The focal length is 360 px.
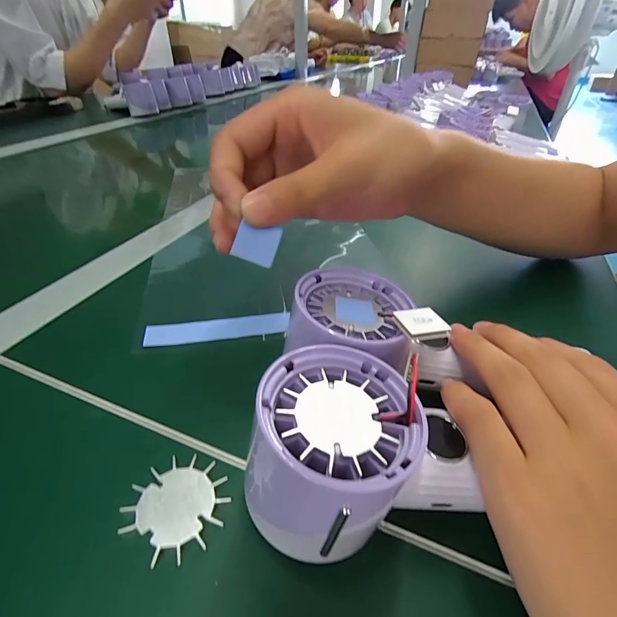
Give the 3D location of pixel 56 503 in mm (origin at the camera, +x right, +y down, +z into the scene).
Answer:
(-348, 270, 502)

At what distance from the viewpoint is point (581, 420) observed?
0.432ft

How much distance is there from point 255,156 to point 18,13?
1041 millimetres

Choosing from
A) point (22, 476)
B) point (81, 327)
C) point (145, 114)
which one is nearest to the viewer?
point (81, 327)

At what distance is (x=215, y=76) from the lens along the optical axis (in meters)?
1.054

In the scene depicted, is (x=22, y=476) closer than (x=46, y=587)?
No

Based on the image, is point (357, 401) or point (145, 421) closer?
point (357, 401)

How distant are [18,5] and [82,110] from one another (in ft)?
0.709

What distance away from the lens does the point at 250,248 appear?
0.555 ft

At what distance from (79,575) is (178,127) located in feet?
3.028

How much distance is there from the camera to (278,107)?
17.0 cm

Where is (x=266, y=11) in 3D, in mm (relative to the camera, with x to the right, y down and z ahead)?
(-196, -1387, 1699)

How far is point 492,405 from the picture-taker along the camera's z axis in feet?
0.477

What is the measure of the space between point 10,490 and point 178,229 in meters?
0.429

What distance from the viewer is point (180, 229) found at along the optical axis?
0.388 meters

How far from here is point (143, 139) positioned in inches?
36.24

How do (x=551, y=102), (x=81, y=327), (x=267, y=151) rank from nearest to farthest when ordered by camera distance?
(x=267, y=151) → (x=81, y=327) → (x=551, y=102)

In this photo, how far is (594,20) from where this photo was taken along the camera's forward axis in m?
1.099

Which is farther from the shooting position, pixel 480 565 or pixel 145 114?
pixel 145 114

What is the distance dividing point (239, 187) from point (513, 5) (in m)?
2.462

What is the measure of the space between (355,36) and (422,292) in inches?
76.37

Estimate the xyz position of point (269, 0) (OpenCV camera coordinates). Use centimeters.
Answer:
(-18.1, -143.1, 168.6)

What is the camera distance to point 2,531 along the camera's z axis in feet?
1.518
